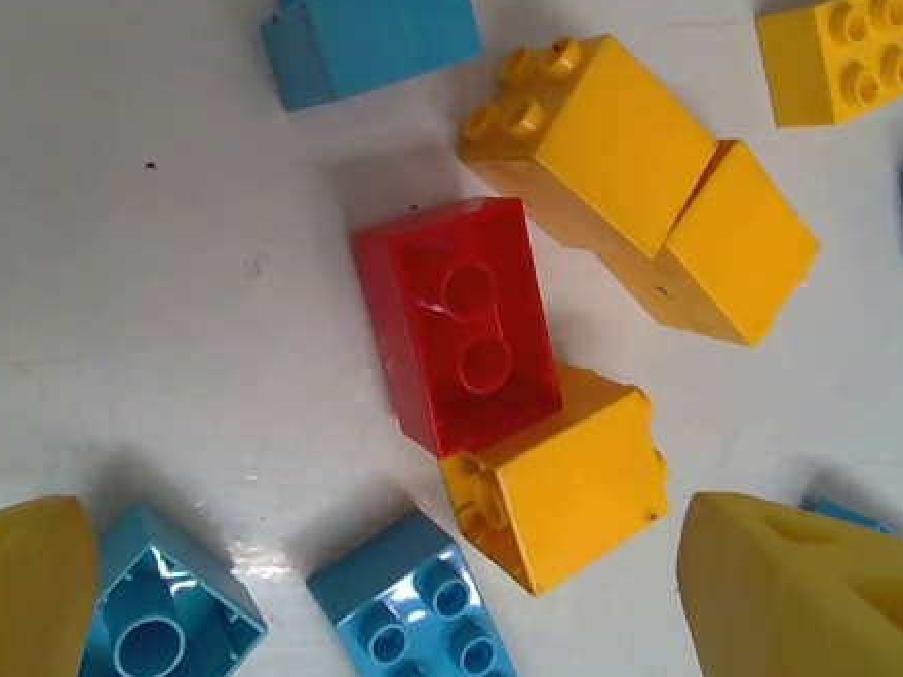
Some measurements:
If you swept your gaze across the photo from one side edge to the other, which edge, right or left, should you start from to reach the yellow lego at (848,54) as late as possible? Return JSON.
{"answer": "left"}

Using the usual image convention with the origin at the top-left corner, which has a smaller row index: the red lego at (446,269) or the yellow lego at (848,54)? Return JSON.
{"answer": "the yellow lego"}

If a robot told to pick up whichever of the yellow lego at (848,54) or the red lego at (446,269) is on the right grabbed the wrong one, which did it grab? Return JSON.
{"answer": "the red lego"}

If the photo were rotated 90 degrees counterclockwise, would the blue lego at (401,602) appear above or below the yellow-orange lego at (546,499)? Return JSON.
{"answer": "below"}

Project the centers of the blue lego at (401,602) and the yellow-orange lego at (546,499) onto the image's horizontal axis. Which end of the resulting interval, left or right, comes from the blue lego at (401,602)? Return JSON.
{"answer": "left"}

